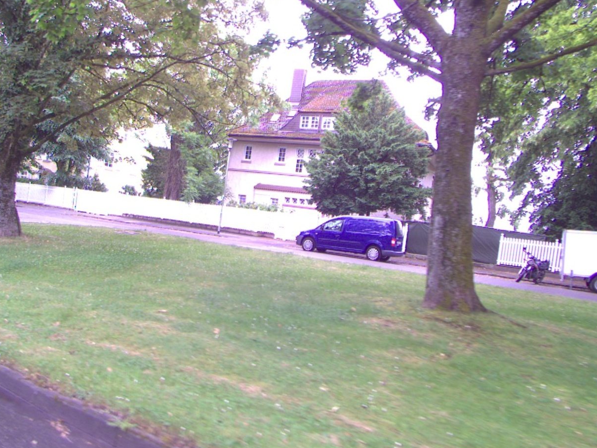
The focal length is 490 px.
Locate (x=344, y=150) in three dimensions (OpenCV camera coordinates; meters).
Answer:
(2.42, -3.72, 25.98)

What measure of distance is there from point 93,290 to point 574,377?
22.3ft

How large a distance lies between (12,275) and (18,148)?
5.36 m

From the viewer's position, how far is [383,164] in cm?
2569

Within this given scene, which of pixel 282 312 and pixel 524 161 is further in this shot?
pixel 524 161

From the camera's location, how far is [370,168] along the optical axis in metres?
25.5

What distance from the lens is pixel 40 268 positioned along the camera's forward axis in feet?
30.2

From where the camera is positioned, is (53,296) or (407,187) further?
(407,187)

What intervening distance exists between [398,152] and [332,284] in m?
16.6

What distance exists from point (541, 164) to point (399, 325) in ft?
56.9

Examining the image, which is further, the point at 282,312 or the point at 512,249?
the point at 512,249

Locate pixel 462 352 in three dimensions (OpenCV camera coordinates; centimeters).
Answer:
(193, 146, 583)

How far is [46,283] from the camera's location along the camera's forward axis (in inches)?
315

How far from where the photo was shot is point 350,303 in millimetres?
7930

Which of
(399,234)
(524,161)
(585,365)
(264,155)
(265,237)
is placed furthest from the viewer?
(264,155)

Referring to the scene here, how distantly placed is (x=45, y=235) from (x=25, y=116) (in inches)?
140

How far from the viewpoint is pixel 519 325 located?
7.12 meters

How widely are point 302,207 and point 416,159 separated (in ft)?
37.3

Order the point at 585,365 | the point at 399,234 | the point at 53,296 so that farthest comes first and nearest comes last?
1. the point at 399,234
2. the point at 53,296
3. the point at 585,365

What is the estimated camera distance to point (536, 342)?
21.5 ft

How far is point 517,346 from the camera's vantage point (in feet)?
20.6

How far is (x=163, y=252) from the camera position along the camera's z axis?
517 inches

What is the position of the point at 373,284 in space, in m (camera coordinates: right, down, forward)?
(1.59, 1.26, 10.48)
